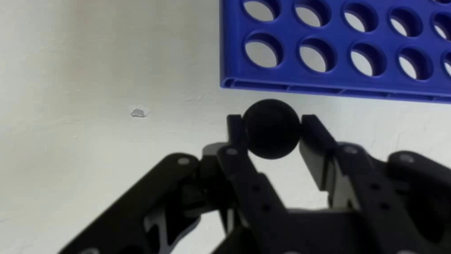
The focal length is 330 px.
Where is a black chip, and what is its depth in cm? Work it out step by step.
Location: (271, 129)
Edge pixels: (266, 99), (278, 158)
Size in the image = √((278 - 266)² + (158 - 99)²) = 60 px
Real size ≈ 3.0 cm
Depth = focal length × real size / size in the image = 330 × 3.0 / 60 = 16.5 cm
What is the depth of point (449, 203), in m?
0.101
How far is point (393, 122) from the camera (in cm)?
36.0
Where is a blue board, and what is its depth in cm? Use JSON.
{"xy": [387, 40], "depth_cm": 19.7}
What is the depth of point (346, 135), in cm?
34.8
